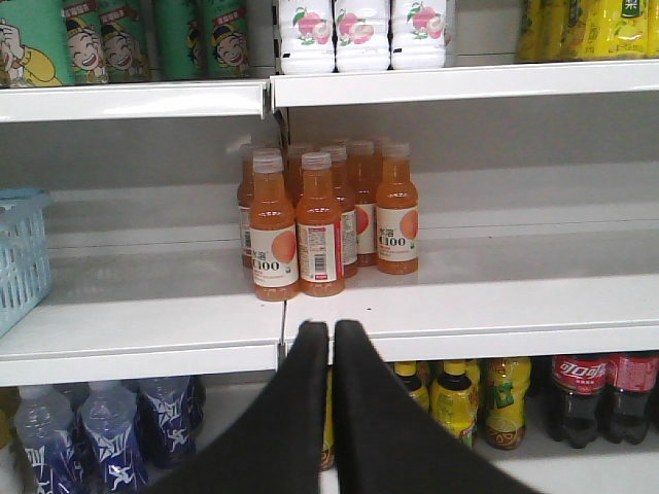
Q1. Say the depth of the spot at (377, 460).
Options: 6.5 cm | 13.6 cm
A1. 6.5 cm

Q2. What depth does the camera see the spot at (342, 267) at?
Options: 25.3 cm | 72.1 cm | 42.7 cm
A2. 72.1 cm

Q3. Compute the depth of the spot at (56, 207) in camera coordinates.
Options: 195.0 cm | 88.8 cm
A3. 88.8 cm

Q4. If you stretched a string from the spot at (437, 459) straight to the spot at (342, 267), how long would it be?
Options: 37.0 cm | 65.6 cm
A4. 65.6 cm

